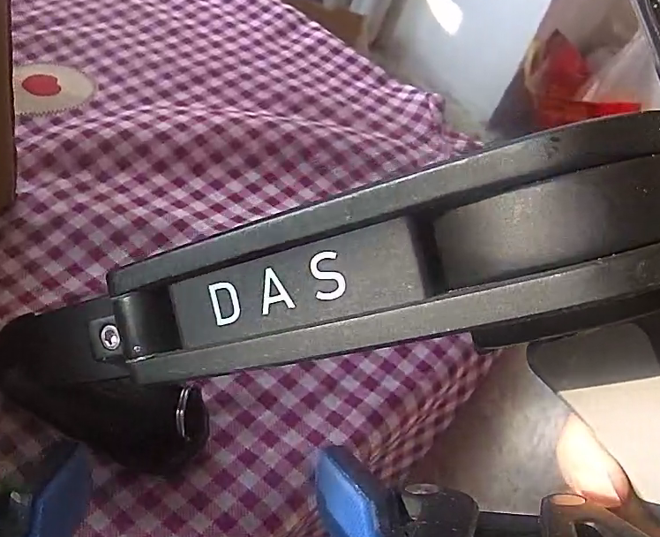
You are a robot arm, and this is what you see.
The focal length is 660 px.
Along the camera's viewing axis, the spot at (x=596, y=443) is 12.2 cm out.
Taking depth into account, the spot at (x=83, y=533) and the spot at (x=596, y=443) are 12.2 cm apart.
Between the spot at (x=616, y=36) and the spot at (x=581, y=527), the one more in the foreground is the spot at (x=581, y=527).
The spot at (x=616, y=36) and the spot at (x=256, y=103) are 124.8 cm apart.
